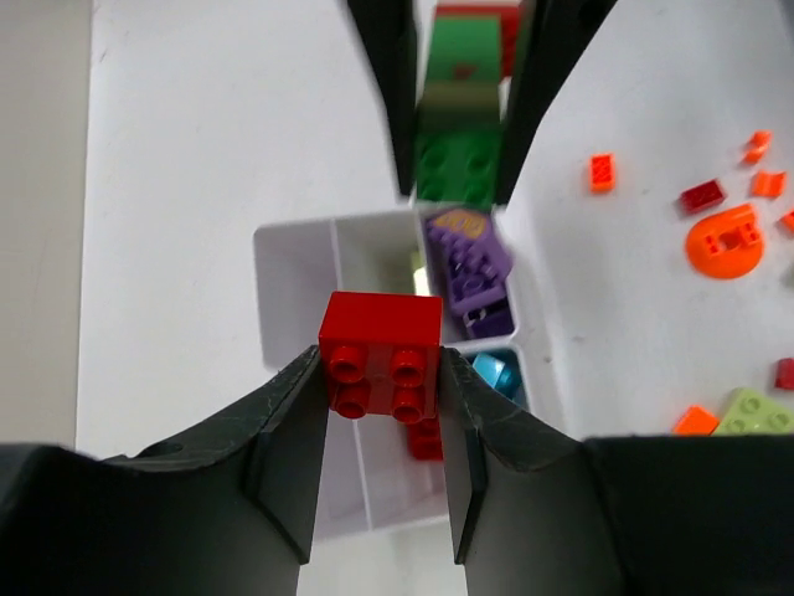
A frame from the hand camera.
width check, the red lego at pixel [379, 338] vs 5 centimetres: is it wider Nope.
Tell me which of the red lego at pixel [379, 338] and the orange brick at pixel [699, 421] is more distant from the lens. The orange brick.
